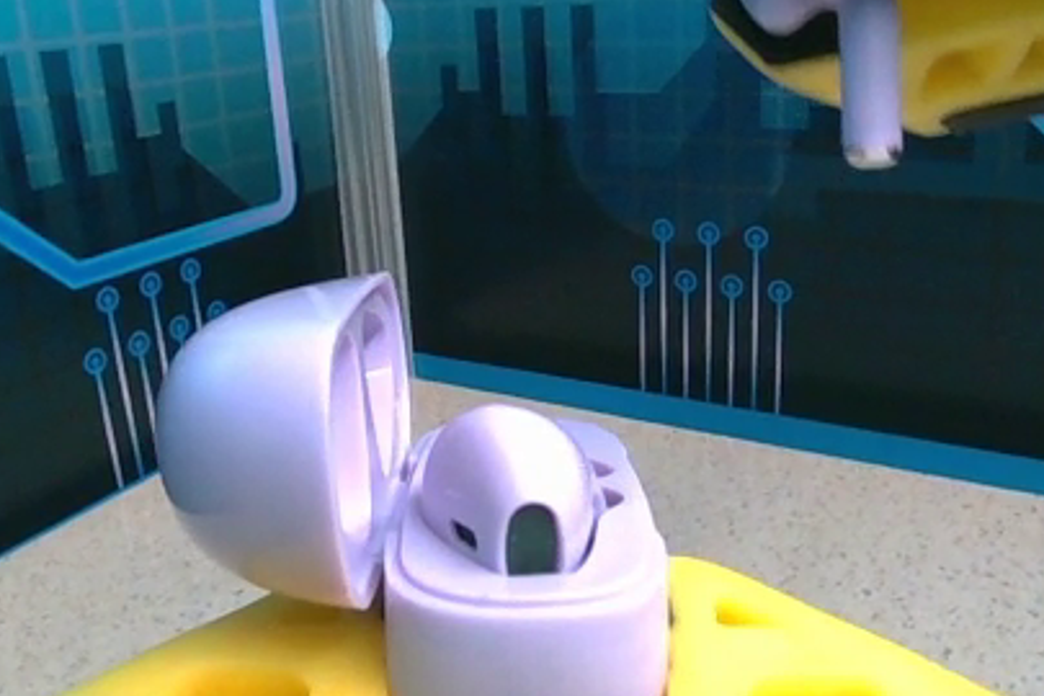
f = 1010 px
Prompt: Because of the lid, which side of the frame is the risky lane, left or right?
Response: Left

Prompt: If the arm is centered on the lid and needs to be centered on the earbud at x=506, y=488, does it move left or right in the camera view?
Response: Right

